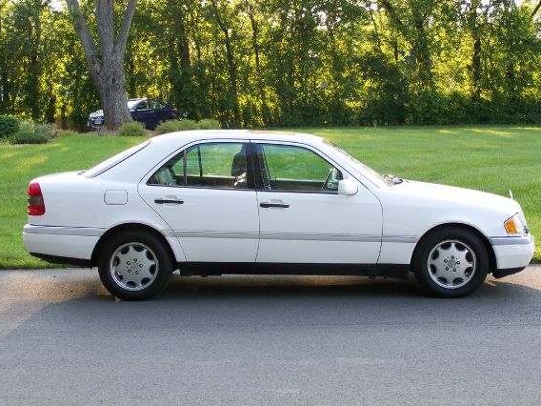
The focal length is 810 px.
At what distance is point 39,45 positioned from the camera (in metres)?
36.4

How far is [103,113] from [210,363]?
25.8 m

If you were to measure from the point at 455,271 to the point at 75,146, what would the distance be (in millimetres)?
15192

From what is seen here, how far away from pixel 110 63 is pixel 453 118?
51.5ft

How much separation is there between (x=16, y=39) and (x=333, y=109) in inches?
569

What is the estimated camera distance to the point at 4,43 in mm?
36375

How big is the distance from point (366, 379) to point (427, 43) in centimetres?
3177

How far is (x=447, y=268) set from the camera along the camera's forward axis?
7.16 metres

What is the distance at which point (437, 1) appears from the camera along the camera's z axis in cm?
3527

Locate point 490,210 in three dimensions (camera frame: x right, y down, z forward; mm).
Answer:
(1980, 64, 7213)

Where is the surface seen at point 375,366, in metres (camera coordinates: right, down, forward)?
(0.69, 1.08, 5.31)

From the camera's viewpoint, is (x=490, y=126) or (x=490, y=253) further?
(x=490, y=126)

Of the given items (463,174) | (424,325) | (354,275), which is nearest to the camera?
(424,325)

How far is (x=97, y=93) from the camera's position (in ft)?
119

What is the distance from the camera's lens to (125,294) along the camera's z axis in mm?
7126

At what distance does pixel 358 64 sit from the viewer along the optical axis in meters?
35.4

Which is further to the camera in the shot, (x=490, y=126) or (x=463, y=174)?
(x=490, y=126)

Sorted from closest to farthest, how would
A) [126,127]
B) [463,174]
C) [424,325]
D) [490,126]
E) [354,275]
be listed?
[424,325]
[354,275]
[463,174]
[126,127]
[490,126]

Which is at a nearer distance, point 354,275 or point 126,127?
point 354,275

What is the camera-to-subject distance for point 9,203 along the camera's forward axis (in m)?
12.6

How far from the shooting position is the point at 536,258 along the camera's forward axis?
349 inches

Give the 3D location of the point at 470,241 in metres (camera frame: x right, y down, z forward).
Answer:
(1.78, 0.34, 7.12)

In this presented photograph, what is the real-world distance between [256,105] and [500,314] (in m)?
29.7
